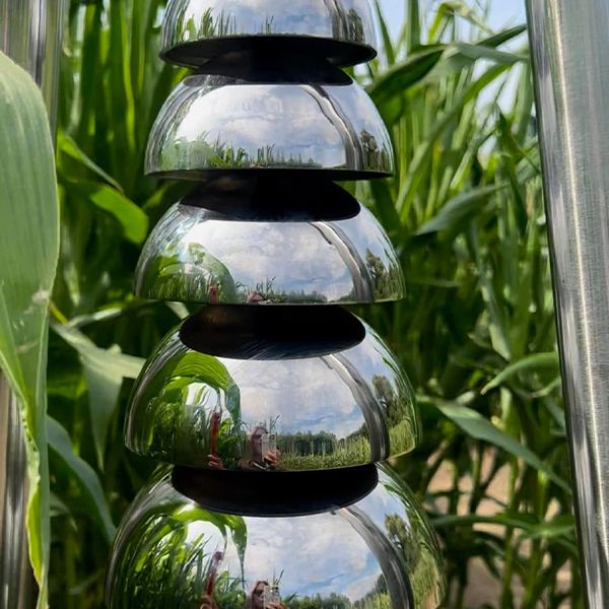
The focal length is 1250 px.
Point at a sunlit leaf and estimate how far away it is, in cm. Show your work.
Location: (81, 478)
Edge pixels: (48, 418), (113, 538)
Size in the image = sqrt((113 - 48)^2 + (538 - 418)^2) = 136 px
Actual size: about 14.2 cm
Depth = focal length * actual size / size in the image = 1250 * 14.2 / 136 = 130.5 cm
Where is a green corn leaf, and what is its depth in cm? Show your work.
Location: (495, 437)
Edge pixels: (432, 401), (569, 487)
Size in the image = sqrt((569 - 432)^2 + (487 - 401)^2) = 162 px
Actual size: about 19.1 cm
Depth = focal length * actual size / size in the image = 1250 * 19.1 / 162 = 147.4 cm
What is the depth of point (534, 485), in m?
1.900
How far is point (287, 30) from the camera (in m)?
0.829
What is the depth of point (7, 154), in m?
0.611
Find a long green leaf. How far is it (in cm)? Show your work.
Location: (100, 380)
Edge pixels: (75, 327), (103, 468)
Size in the image = sqrt((103 - 75)^2 + (468 - 327)^2) = 144 px
Actual size: about 15.9 cm
Depth = focal length * actual size / size in the image = 1250 * 15.9 / 144 = 138.0 cm
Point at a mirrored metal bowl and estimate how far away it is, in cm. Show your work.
Location: (277, 554)
Edge pixels: (113, 554), (438, 551)
Size in the image = sqrt((438 - 113)^2 + (554 - 551)^2) = 325 px
Actual size: about 21.0 cm
Depth = focal length * actual size / size in the image = 1250 * 21.0 / 325 = 80.8 cm
